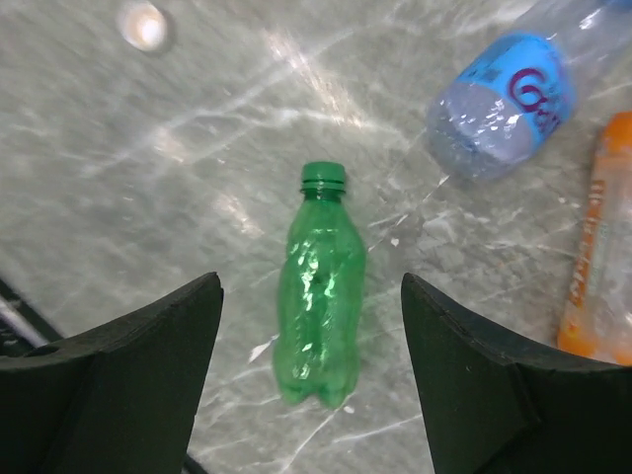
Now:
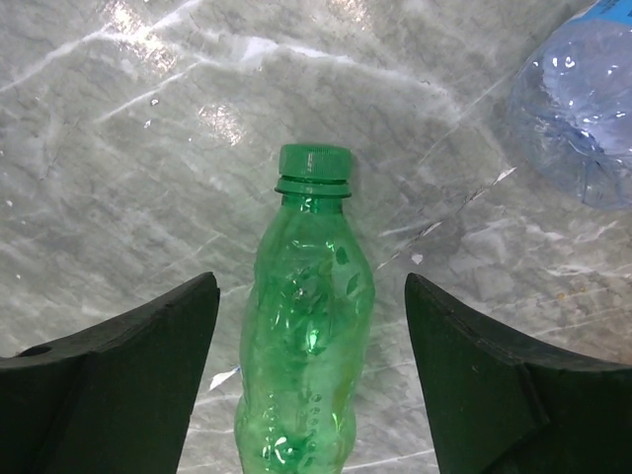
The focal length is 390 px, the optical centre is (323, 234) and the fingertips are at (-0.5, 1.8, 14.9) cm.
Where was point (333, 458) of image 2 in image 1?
[340, 387]
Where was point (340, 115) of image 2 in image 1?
[337, 150]
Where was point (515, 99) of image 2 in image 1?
[433, 127]
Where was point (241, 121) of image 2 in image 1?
[278, 157]
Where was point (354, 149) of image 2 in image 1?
[347, 169]
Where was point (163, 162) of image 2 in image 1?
[229, 185]
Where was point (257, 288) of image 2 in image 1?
[287, 269]
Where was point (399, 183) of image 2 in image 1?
[377, 189]
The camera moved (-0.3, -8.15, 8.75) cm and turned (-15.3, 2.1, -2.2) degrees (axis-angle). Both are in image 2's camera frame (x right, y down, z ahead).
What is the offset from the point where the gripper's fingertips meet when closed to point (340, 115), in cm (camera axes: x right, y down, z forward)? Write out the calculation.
In image 1: (337, 150)
Lens distortion: small
Without the rotation = (337, 150) rotated by (15.3, -2.1, 2.2) degrees = (329, 32)
Shift in y = 32 - 115 = -83 px
Pixels from centre = 32 - 234 = -202 px
Depth = (focal length * move down - pixels from centre * move ahead) / shift = (390 * (-8.15) - (-202) * 8.75) / (-83) = (-3178.5 - (-1767.5)) / (-83) = -1411 / (-83) = 17.0 cm
Right of the camera = (x - centre x) * depth / focal length = (340 - 323) * 17.0 / 390 = 0.7 cm
Down from the camera = (y - centre y) * depth / focal length = (115 - 234) * 17.0 / 390 = -5.2 cm
From the fingertips = (right, down, depth) - fingertips = (0.7, -5.2, 17.0) - (-0.5, 1.8, 14.9) = (1.2, -7.0, 2.1) cm
If I closed now, would that point be between the fingertips? no
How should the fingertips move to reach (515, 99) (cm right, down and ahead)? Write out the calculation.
In image 1: (433, 127)
Lens distortion: small
Without the rotation = (433, 127) rotated by (15.3, -2.1, 2.2) degrees = (436, 10)
Shift in y = 10 - 99 = -89 px
Pixels from centre = 10 - 234 = -224 px
Depth = (focal length * move down - pixels from centre * move ahead) / shift = (390 * (-8.15) - (-224) * 8.75) / (-89) = (-3178.5 - (-1960)) / (-89) = -1218.5 / (-89) = 13.7 cm
Right of the camera ≈ 6.9 cm
Down from the camera ≈ -4.8 cm
From the fingertips = (right, down, depth) - fingertips = (6.9, -4.8, 13.7) - (-0.5, 1.8, 14.9) = (7.4, -6.6, -1.2) cm
If I closed now, would that point be between the fingertips? no
